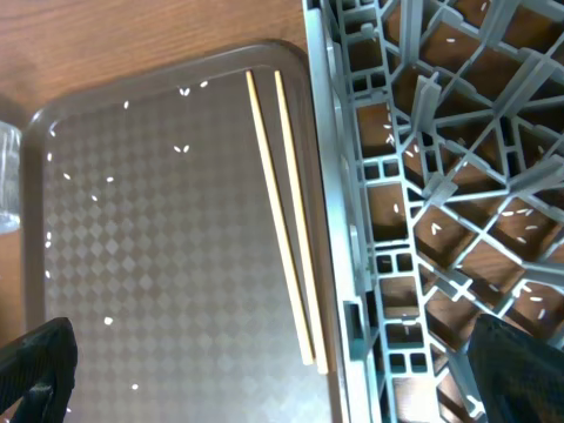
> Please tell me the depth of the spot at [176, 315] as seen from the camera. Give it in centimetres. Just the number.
32.1
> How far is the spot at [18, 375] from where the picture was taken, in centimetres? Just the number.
6.9
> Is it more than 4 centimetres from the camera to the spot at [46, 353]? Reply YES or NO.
YES
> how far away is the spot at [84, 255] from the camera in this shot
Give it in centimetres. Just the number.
35.6
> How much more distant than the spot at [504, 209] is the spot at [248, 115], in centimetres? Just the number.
5.9
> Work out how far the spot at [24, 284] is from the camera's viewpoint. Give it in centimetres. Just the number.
37.3
